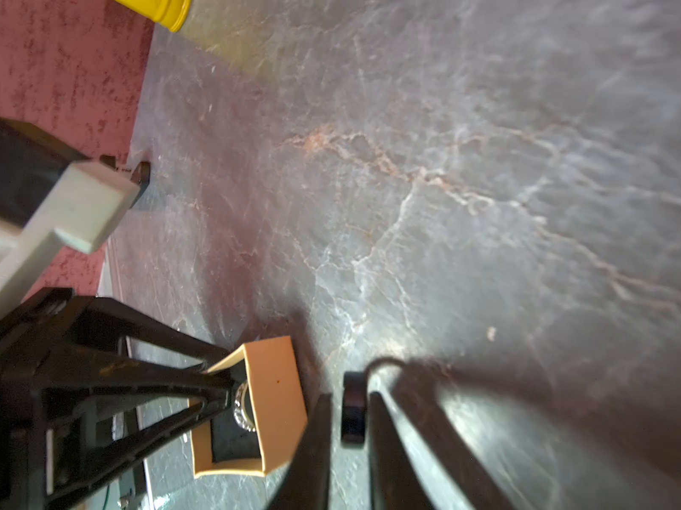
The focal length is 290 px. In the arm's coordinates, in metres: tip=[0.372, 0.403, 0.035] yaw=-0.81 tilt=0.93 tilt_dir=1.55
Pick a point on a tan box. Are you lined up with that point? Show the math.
Tan box: pixel (277, 400)
Where the gripper would land if lowered vertically: (345, 412)
Gap right in the picture ≈ -0.044 m
Gap up in the picture ≈ -0.009 m (measured parallel to the ground, though from here the point appears above the landing spot)
Picture right, in the arm's axes = (cos(yaw), sin(yaw)) = (cos(-0.81), sin(-0.81)) = (0.689, -0.724)
Picture up, in the arm's axes = (-sin(yaw), cos(yaw)) = (0.724, 0.689)
Move = gap right · picture right + gap up · picture up = -0.044 · (0.689, -0.724) + (-0.009) · (0.724, 0.689) = (-0.037, 0.026) m
Target = tip + move = (0.372, 0.403) + (-0.037, 0.026) = (0.335, 0.429) m
Length of the move = √((-0.037)² + 0.026²) = 0.045 m
Lined up (within 0.02 m)? 0.045 ≥ 0.02, so no
